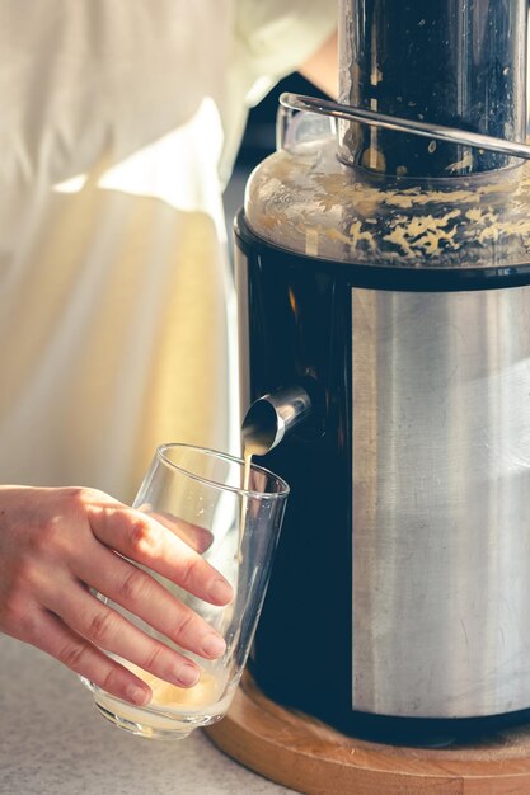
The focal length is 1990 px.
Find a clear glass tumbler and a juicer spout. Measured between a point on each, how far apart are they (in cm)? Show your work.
Clear glass tumbler: at (230, 554), depth: about 92.4 cm
Juicer spout: at (273, 418), depth: about 93.5 cm
Gap in the image plane: about 6.6 cm
Depth gap = 93.5 - 92.4 = 1.1 cm
Distance = sqrt(gap in the image plane^2 + depth gap^2) = sqrt(6.6^2 + 1.1^2) = 6.7 cm
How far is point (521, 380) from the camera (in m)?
0.934
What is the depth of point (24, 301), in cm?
121.5
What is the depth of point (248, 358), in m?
1.007
